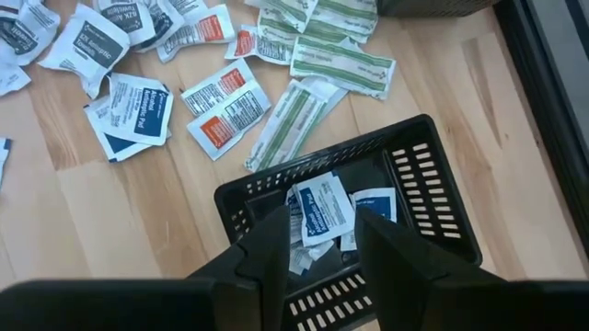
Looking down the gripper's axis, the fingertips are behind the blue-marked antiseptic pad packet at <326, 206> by 10.8 centimeters.
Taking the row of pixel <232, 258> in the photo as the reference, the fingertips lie above it.
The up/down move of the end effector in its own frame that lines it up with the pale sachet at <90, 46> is 6.2 centimeters up.
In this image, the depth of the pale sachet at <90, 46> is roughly 21.8 centimeters.
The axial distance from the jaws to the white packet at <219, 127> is 12.9 centimeters.
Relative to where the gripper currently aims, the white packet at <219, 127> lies 6.9 centimeters to the left and 0.3 centimeters up.
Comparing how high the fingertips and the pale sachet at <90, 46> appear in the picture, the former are lower.
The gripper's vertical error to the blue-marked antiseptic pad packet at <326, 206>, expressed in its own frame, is 5.3 centimeters down.
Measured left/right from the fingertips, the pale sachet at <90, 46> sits 16.2 centimeters to the left.
